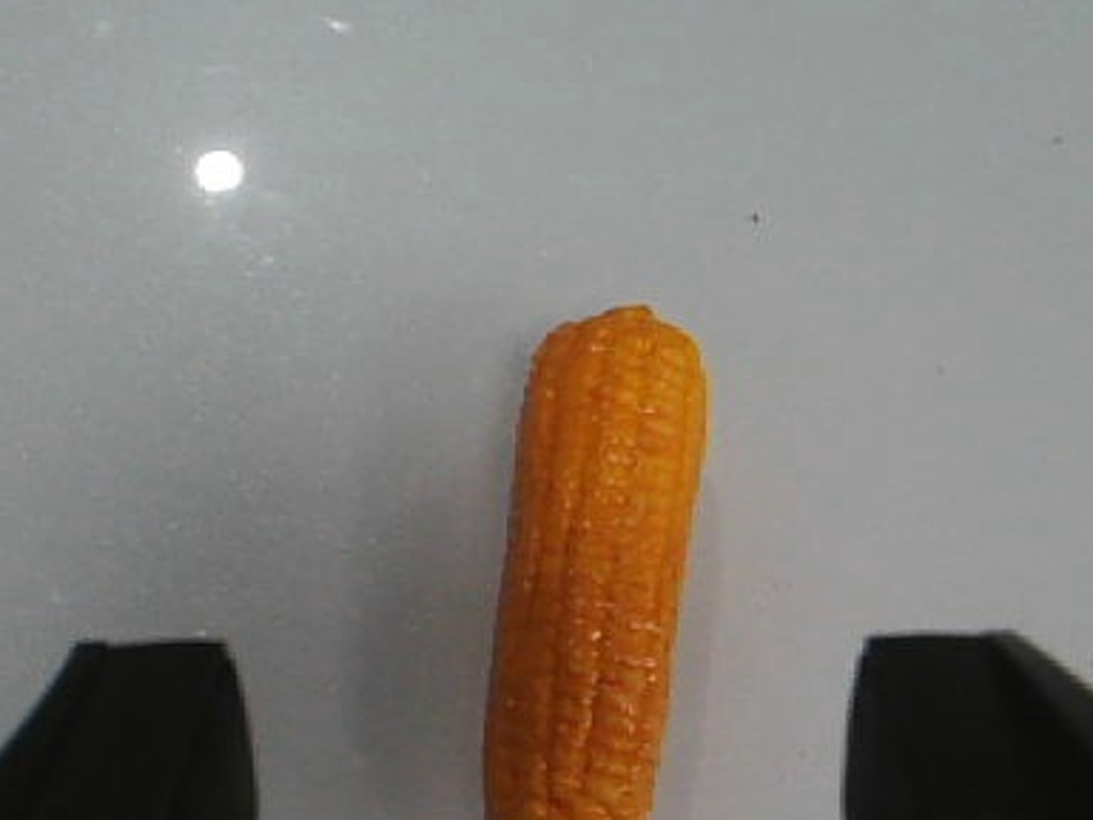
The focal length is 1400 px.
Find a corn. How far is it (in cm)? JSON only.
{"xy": [616, 402], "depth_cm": 31.4}
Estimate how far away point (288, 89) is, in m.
0.394
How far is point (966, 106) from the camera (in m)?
0.408
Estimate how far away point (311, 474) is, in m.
0.349
